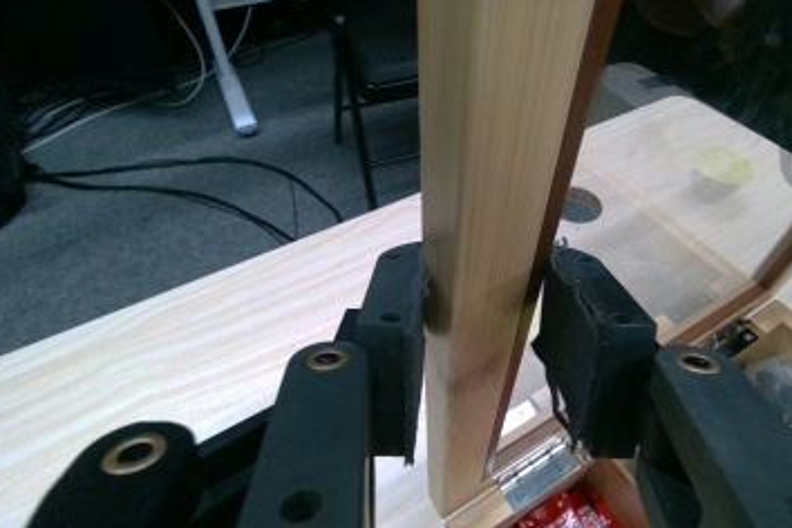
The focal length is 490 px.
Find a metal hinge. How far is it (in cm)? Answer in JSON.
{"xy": [544, 468], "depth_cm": 21.7}
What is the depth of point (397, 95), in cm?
106.0
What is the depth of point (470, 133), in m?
0.066
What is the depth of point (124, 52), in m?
1.436
